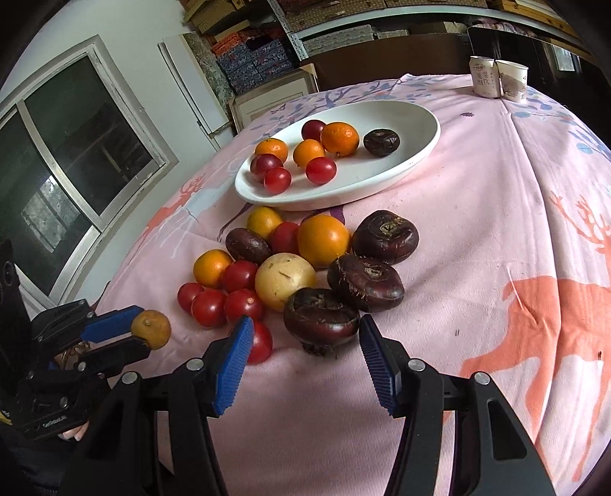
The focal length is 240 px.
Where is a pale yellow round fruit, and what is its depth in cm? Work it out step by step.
Position in the image: (283, 274)
Edges: (259, 296), (306, 260)
Span in the image = sqrt((306 - 259)^2 + (296 - 260)^2) = 59 px
Physical span ≈ 4.0 cm
Distance from the camera = focal length * physical span / span in the image = 240 * 4.0 / 59 = 16.3 cm
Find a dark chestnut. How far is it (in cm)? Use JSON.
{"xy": [385, 236], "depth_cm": 14.9}
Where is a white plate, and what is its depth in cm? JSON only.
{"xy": [357, 185], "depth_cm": 16.9}
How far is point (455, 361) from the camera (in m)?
0.098
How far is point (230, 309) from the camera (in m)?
0.156
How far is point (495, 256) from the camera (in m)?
0.121
